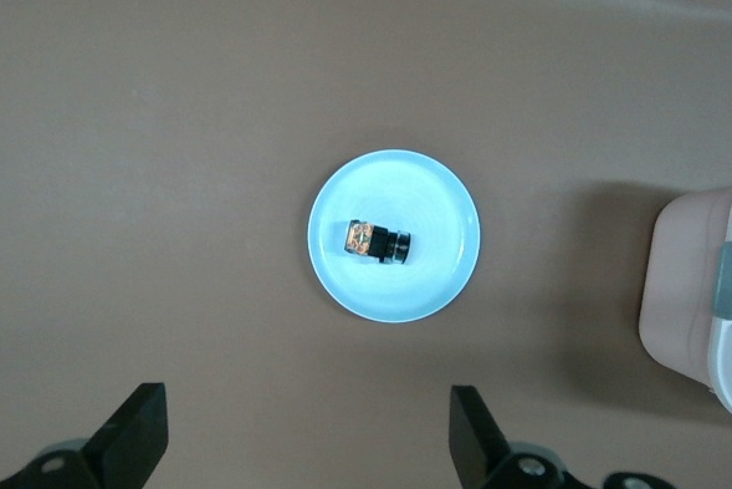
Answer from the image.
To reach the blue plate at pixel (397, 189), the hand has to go right.
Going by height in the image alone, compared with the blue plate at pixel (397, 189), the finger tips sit lower.
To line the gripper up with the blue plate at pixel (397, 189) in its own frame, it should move 74 mm right and 73 mm up.
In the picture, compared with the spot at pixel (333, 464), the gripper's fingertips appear higher.
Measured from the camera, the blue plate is 532 mm away.
